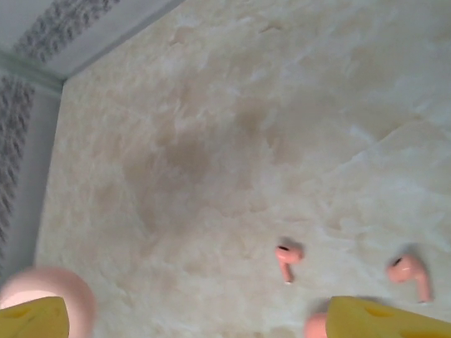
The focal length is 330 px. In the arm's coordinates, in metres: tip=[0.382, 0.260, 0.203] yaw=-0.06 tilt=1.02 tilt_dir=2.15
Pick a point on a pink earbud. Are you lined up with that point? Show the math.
Pink earbud: at (407, 268)
Going straight down, the gripper lands at: (387, 299)
Error right in the image ~ 0.018 m
Error up in the image ~ 0.019 m
Image right, in the arm's axes = (cos(yaw), sin(yaw)) = (cos(-0.06), sin(-0.06)) = (0.998, -0.060)
Image up, in the arm's axes = (-sin(yaw), cos(yaw)) = (0.060, 0.998)
Move = error right * image right + error up * image up = 0.018 * (0.998, -0.060) + 0.019 * (0.060, 0.998) = (0.019, 0.018) m
New position = tip + move = (0.382, 0.260) + (0.019, 0.018) = (0.401, 0.278) m
Length of the move = sqrt(0.019**2 + 0.018**2) = 0.026 m
Lined up (within 0.02 m)? 0.026 >= 0.02, so no
